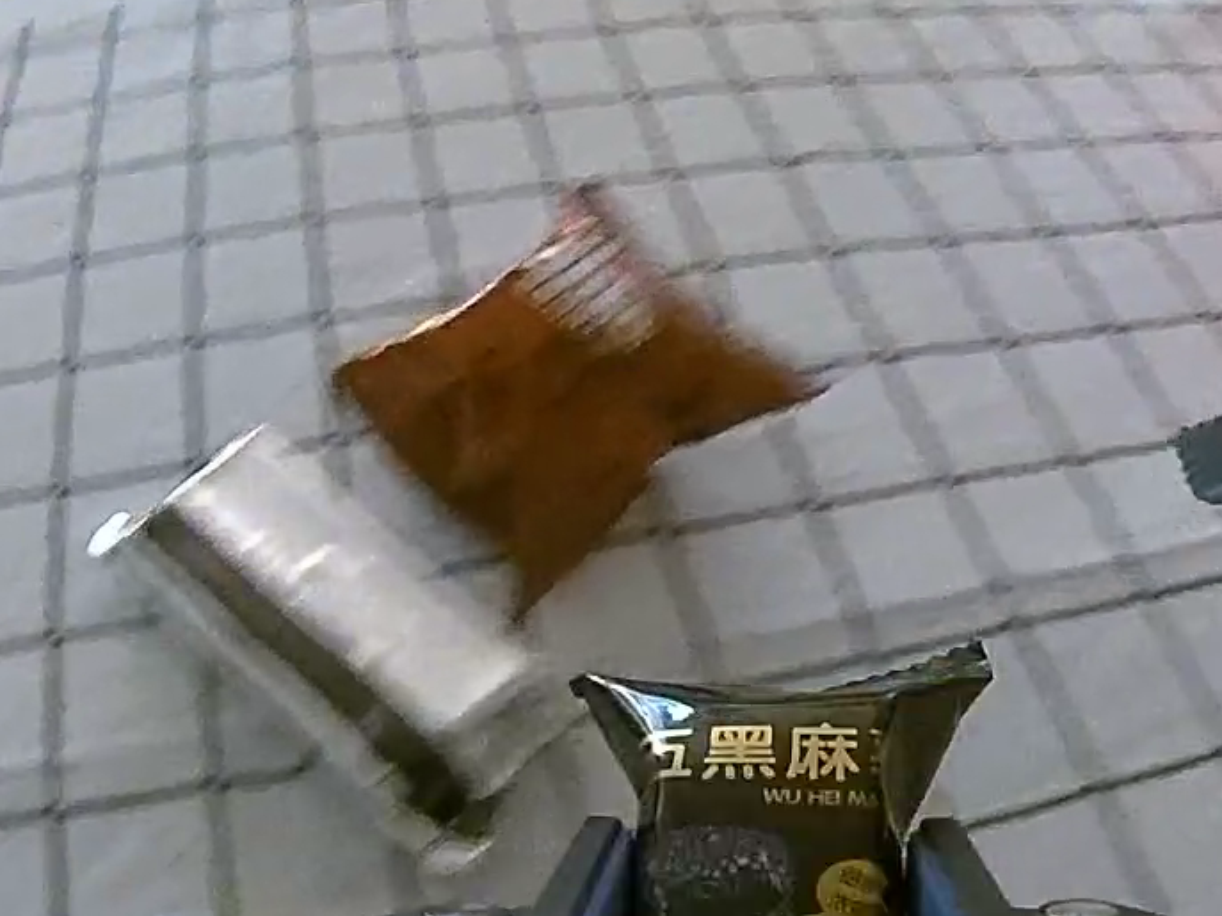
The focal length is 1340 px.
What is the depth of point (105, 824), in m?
0.267
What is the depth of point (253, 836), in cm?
27.0
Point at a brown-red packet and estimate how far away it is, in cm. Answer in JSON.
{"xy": [571, 417], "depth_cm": 30.3}
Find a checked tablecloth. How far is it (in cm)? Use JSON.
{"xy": [963, 114], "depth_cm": 47.1}
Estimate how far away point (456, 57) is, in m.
0.462
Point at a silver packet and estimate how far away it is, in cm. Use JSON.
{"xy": [358, 594], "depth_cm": 28.9}
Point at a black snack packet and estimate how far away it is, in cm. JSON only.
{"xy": [785, 772], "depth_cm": 14.7}
